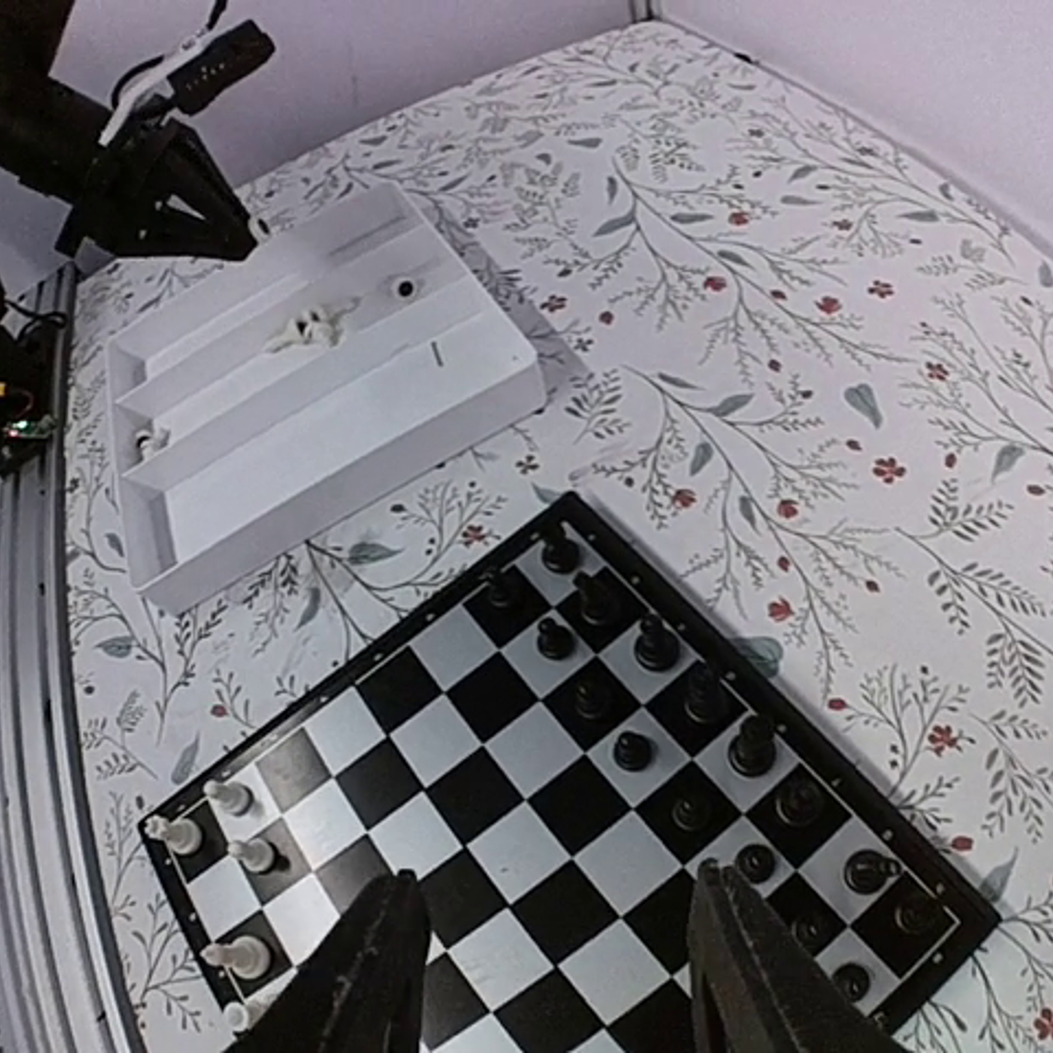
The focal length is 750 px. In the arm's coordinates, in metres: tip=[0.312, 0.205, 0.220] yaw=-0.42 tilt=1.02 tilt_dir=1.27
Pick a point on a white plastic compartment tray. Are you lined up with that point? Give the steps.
White plastic compartment tray: at (299, 437)
Where the gripper would land if lowered vertically: (646, 929)
Offset right in the picture ~ -0.196 m
Offset up in the picture ~ 0.285 m
Picture right, in the arm's axes = (cos(yaw), sin(yaw)) = (cos(-0.42), sin(-0.42)) = (0.913, -0.408)
Picture up, in the arm's axes = (-sin(yaw), cos(yaw)) = (0.408, 0.913)
Move = offset right * picture right + offset up * picture up = -0.196 * (0.913, -0.408) + 0.285 * (0.408, 0.913) = (-0.063, 0.340) m
Goal = tip + move = (0.312, 0.205) + (-0.063, 0.340) = (0.249, 0.545) m
Length of the move = sqrt((-0.063)**2 + 0.340**2) = 0.346 m
Lined up (within 0.02 m)? 0.346 >= 0.02, so no
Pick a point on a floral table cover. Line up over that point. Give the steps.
Floral table cover: at (957, 503)
Where the gripper would land if lowered vertically: (646, 929)
Offset right in the picture ~ 0.173 m
Offset up in the picture ~ 0.184 m
Picture right, in the arm's axes = (cos(yaw), sin(yaw)) = (cos(-0.42), sin(-0.42)) = (0.913, -0.408)
Picture up, in the arm's axes = (-sin(yaw), cos(yaw)) = (0.408, 0.913)
Move = offset right * picture right + offset up * picture up = 0.173 * (0.913, -0.408) + 0.184 * (0.408, 0.913) = (0.233, 0.097) m
Goal = tip + move = (0.312, 0.205) + (0.233, 0.097) = (0.545, 0.302) m
Length of the move = sqrt(0.233**2 + 0.097**2) = 0.252 m
Lined up before moving (within 0.02 m)? 0.252 >= 0.02, so no
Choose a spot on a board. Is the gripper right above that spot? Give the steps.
Board: at (448, 757)
Where the gripper would land if lowered vertically: (646, 929)
Offset right in the picture ~ -0.081 m
Offset up in the picture ~ 0.077 m
Picture right, in the arm's axes = (cos(yaw), sin(yaw)) = (cos(-0.42), sin(-0.42)) = (0.913, -0.408)
Picture up, in the arm's axes = (-sin(yaw), cos(yaw)) = (0.408, 0.913)
Move = offset right * picture right + offset up * picture up = -0.081 * (0.913, -0.408) + 0.077 * (0.408, 0.913) = (-0.043, 0.103) m
Goal = tip + move = (0.312, 0.205) + (-0.043, 0.103) = (0.269, 0.308) m
Length of the move = sqrt((-0.043)**2 + 0.103**2) = 0.112 m
Lined up (within 0.02 m)? 0.112 >= 0.02, so no
